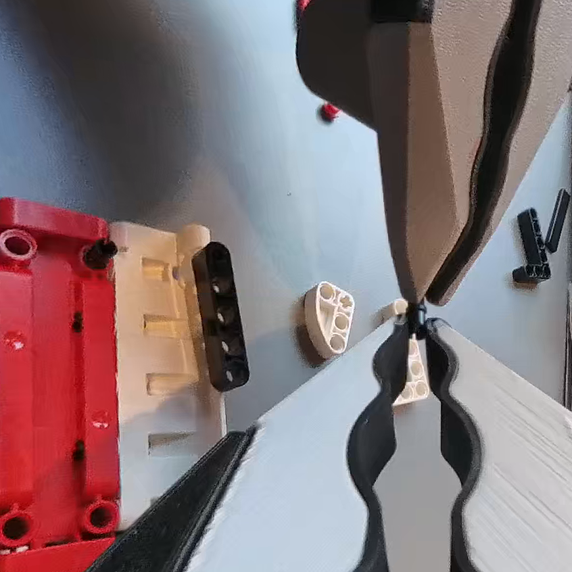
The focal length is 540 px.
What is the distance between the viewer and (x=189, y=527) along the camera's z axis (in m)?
0.078

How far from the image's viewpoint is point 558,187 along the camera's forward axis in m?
0.307

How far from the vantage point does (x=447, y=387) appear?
110mm

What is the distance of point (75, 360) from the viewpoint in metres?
0.150

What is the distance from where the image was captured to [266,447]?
9.2 centimetres

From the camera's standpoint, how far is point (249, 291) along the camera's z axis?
0.605ft
